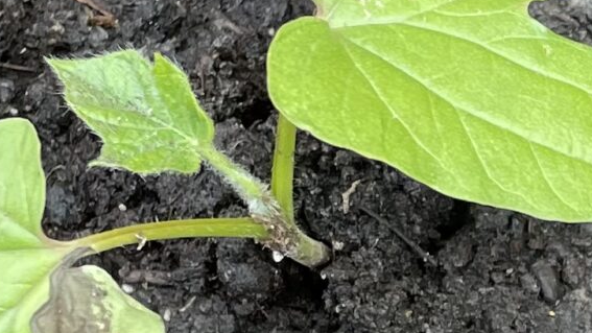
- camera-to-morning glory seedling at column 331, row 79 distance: 15 cm
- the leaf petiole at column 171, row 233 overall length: 2 cm
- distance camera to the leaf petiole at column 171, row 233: 17 cm
